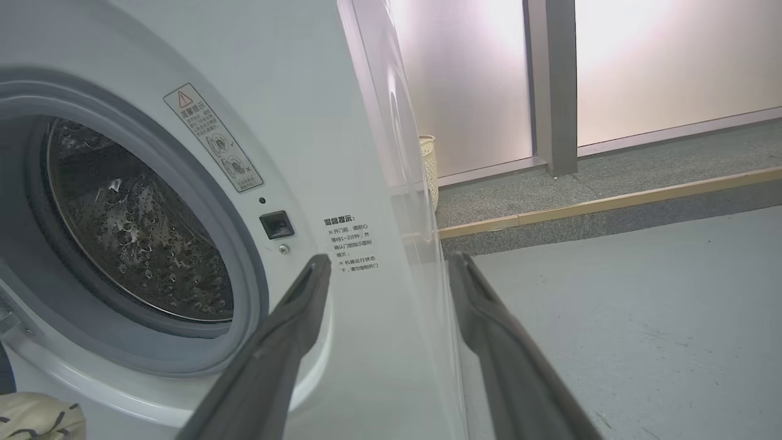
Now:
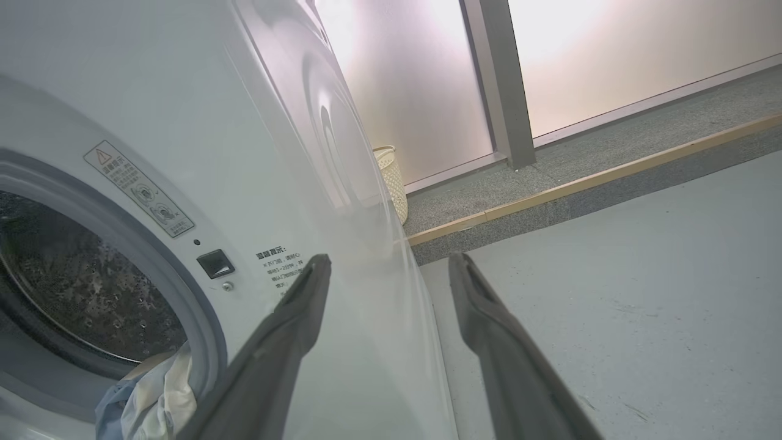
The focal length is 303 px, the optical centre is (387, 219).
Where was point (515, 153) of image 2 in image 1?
[557, 160]
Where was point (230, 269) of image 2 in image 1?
[289, 232]
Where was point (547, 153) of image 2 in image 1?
[589, 164]
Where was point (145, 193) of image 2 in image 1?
[220, 143]
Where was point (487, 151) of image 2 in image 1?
[527, 155]
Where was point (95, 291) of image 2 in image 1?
[132, 239]
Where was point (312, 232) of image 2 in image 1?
[384, 205]
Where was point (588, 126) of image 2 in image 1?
[636, 142]
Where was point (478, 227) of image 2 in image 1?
[508, 229]
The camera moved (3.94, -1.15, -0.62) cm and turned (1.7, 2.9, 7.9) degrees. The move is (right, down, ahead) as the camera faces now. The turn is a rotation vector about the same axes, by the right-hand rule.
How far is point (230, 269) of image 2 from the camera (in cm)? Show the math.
Same point in image 1: (289, 232)
Lens distortion: small
Without the rotation = (289, 232) rotated by (-1.7, -2.9, -7.9) degrees = (275, 256)
Shift in x = 275 - 230 = 45 px
Pixels from centre = 275 - 387 = -112 px
Depth = (focal length × move right - pixels from centre × move ahead) / shift = (303 × 3.94 - (-112) × (-0.62)) / 45 = (1193.82 - 69.44) / 45 = 1124.38 / 45 = 25.0 cm
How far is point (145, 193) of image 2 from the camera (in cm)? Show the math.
Same point in image 1: (220, 143)
Lens distortion: small
Without the rotation = (220, 143) rotated by (-1.7, -2.9, -7.9) degrees = (192, 176)
Shift in x = 192 - 145 = 47 px
Pixels from centre = 192 - 387 = -195 px
Depth = (focal length × move right - pixels from centre × move ahead) / shift = (303 × 3.94 - (-195) × (-0.62)) / 47 = (1193.82 - 120.9) / 47 = 1072.92 / 47 = 22.8 cm
